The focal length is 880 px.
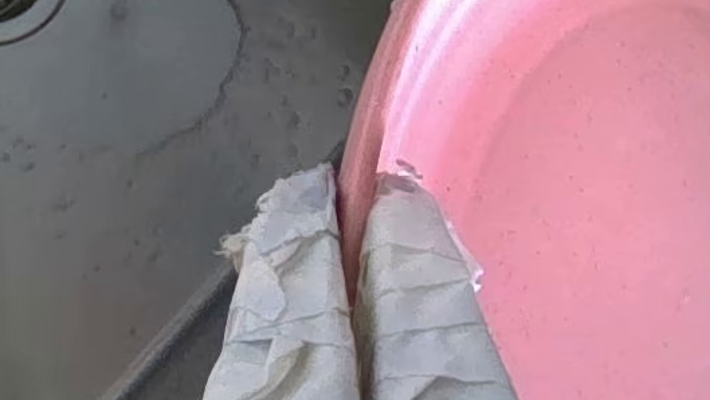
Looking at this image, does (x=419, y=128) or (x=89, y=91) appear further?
(x=89, y=91)

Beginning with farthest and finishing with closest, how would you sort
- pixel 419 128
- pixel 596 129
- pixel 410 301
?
pixel 596 129
pixel 419 128
pixel 410 301

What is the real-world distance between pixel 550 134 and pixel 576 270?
2.6 centimetres

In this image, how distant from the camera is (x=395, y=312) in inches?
3.90

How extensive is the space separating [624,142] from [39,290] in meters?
0.450

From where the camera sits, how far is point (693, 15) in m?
0.189

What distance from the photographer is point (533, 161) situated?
0.550 ft

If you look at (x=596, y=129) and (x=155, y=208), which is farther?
(x=155, y=208)

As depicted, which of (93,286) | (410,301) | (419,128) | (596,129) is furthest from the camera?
(93,286)

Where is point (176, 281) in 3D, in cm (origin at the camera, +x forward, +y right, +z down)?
(57.9, -12.0, 5.4)

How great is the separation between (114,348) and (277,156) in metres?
0.174

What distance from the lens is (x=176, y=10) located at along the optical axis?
0.618 meters

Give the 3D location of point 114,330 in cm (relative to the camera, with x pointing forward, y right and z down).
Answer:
(55.8, -15.7, 8.5)

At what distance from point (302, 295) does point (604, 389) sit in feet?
0.319

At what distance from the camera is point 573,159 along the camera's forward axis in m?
0.173

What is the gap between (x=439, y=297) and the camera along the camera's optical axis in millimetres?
101

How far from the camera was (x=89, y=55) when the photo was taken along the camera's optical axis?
590 millimetres

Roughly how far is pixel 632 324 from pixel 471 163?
0.171 feet

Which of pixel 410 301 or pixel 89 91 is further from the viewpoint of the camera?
pixel 89 91

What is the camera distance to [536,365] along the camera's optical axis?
16.7 centimetres

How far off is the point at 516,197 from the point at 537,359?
3.0 cm

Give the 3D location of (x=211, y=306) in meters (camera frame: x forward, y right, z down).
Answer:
(0.579, -0.096, 0.071)

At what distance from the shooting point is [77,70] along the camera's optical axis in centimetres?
58.5
